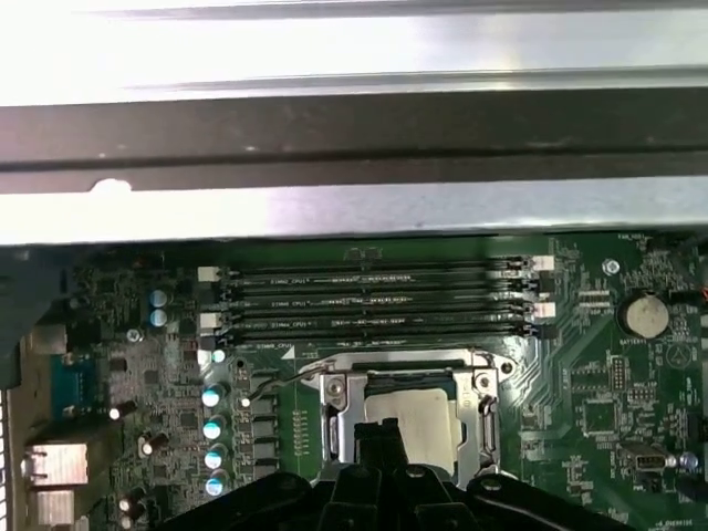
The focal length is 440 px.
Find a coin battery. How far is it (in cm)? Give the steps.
Pixel: (644, 315)
Edge pixels: (626, 298), (661, 333)
Span in the image = sqrt((661 - 626)^2 + (333 - 298)^2) = 49 px
Real span: about 2.2 cm
Distance from the camera = focal length * real span / span in the image = 440 * 2.2 / 49 = 19.8 cm
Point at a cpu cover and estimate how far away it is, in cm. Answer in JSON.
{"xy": [337, 404], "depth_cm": 20.4}
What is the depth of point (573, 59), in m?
0.230
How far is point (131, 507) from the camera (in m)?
0.197
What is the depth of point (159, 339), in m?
0.207
